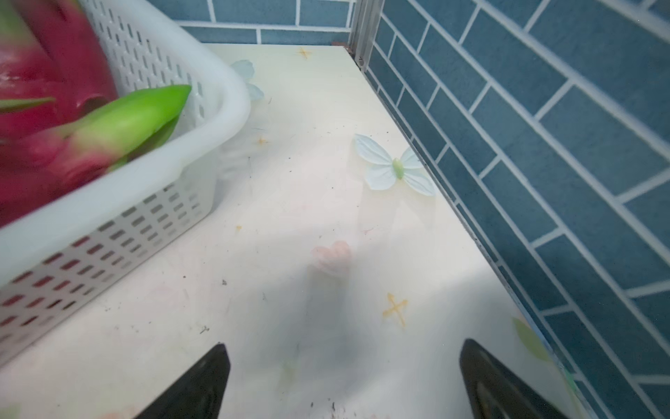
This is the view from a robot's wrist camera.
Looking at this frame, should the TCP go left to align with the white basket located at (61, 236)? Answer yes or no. Yes.
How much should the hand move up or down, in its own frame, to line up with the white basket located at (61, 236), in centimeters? 4.5 up
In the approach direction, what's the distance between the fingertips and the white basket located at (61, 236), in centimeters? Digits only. 0.9
